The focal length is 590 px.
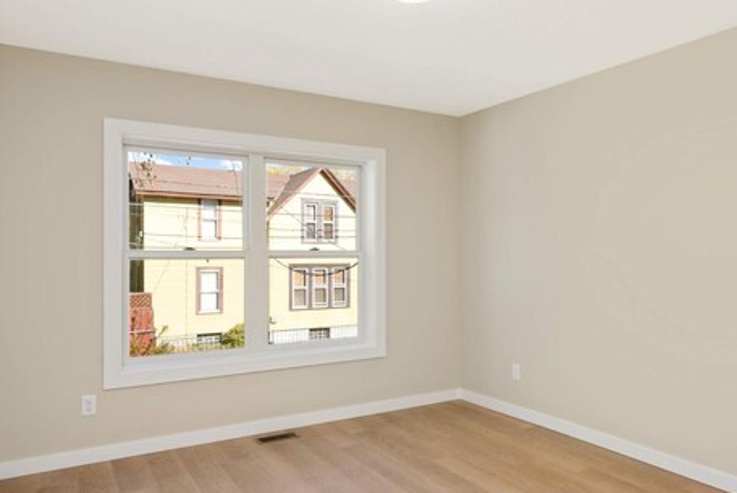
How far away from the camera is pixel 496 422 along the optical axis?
13.9 ft

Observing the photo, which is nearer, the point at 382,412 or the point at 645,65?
the point at 645,65

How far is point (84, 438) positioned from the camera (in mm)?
3648

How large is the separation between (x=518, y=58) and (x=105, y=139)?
99.8 inches

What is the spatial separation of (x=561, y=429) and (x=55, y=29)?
12.7 feet

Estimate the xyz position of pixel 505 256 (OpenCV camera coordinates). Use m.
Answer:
(1.07, 0.08, 4.52)

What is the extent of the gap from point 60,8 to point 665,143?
325 centimetres

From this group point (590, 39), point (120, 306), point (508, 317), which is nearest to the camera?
point (590, 39)

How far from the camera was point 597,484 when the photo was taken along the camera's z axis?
3084 millimetres

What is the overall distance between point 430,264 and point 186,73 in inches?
91.2

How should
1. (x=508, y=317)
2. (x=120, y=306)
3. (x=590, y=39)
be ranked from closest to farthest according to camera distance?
(x=590, y=39) < (x=120, y=306) < (x=508, y=317)

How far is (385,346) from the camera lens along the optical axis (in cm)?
465

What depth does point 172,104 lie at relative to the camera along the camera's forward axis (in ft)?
12.8

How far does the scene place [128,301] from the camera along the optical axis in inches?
155

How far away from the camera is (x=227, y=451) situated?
3789 millimetres

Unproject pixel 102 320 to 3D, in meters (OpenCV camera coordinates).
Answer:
(-1.59, 0.45, 3.70)

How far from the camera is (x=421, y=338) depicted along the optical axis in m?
4.83

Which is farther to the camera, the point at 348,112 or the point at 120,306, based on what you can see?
the point at 348,112

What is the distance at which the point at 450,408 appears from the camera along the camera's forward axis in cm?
468

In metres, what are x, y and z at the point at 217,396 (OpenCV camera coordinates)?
(-1.00, 1.01, 4.05)

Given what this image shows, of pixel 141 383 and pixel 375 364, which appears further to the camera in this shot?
pixel 375 364

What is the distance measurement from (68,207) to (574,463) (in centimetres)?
335

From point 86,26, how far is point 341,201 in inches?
83.4
